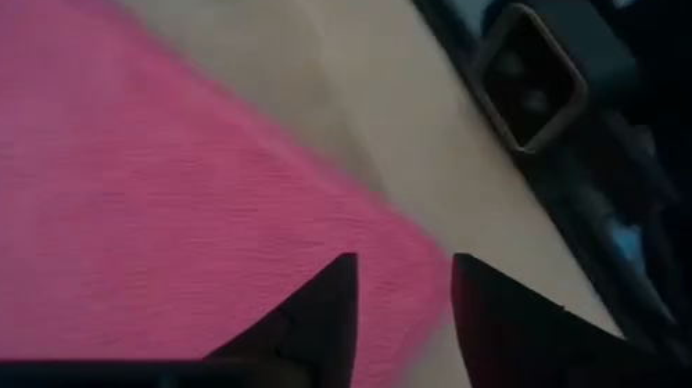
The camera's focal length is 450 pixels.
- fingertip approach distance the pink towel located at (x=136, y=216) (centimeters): 5.5
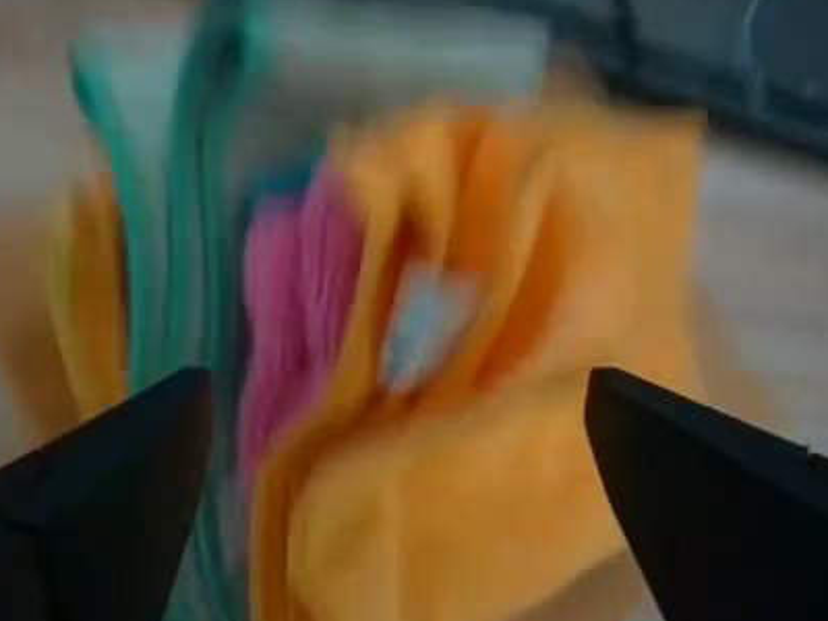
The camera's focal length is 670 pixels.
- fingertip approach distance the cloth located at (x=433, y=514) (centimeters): 5.1
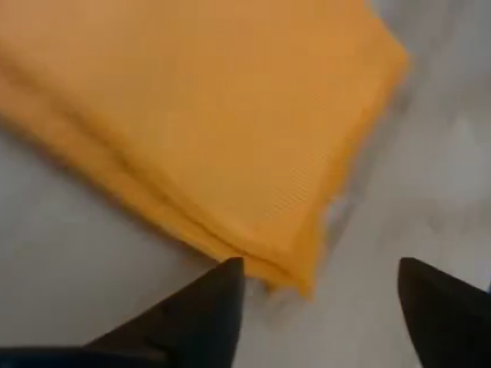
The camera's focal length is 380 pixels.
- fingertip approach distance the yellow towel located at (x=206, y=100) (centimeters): 6.1
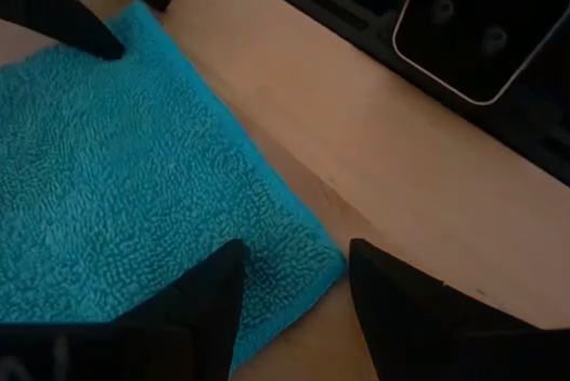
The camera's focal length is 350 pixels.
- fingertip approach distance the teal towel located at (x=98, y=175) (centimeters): 2.0
